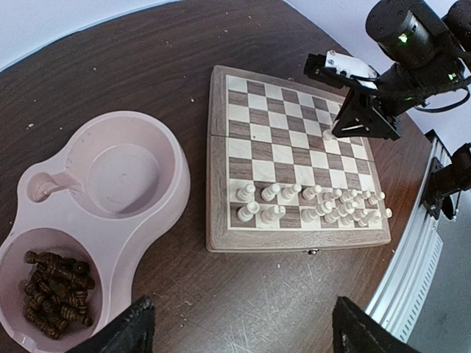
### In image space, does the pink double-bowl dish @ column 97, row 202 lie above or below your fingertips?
above

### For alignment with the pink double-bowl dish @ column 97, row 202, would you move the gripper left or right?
left

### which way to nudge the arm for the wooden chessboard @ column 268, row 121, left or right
right

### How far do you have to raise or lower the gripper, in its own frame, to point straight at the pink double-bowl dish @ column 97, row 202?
3.6 cm down

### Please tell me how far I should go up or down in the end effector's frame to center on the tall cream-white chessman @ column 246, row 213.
5.6 cm down

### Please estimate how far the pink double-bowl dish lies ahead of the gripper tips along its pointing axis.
about 15.4 cm

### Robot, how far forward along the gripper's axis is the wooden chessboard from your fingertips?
about 29.6 cm

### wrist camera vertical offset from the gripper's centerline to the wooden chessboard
2.4 cm up

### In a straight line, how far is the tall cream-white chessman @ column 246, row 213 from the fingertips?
about 18.1 cm

